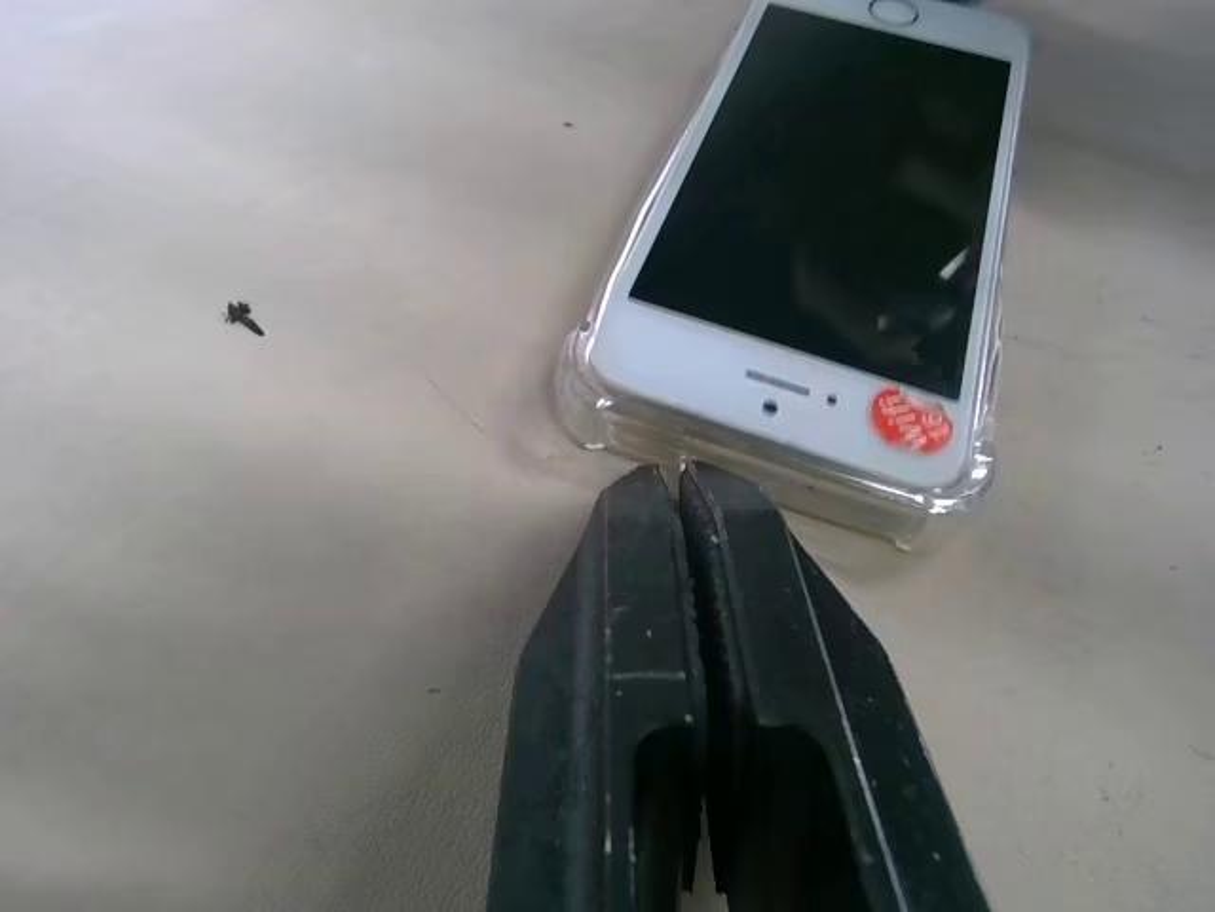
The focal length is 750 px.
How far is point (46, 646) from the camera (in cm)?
9.2
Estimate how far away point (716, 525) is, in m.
0.079
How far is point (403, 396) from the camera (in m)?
0.112
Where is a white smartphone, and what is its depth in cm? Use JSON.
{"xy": [800, 299], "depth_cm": 11.4}
